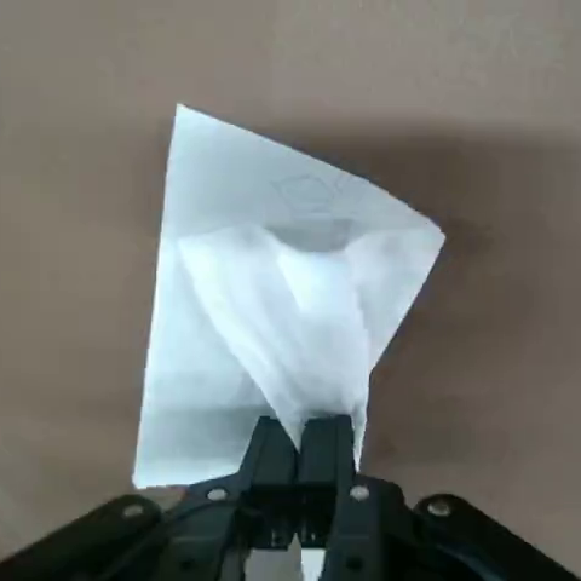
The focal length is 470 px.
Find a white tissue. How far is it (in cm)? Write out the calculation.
Pixel: (294, 265)
Edges: (155, 296), (400, 323)
Size in pixels = √((400 - 155)² + (323 - 296)²) = 246 px
True size ≈ 8.2 cm
Distance from the camera = focal length · true size / size in pixels = 470 · 8.2 / 246 = 15.7 cm
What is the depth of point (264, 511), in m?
0.110
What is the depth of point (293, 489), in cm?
10.9
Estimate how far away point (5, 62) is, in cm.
13.4
